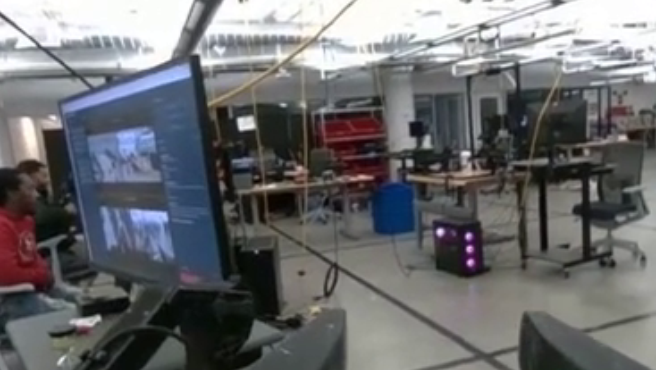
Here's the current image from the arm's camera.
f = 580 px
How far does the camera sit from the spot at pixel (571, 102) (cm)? 493 centimeters
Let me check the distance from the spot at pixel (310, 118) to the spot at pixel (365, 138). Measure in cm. 63 centimeters
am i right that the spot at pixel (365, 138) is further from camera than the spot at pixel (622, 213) yes
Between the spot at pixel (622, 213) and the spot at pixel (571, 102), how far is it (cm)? 113 centimeters
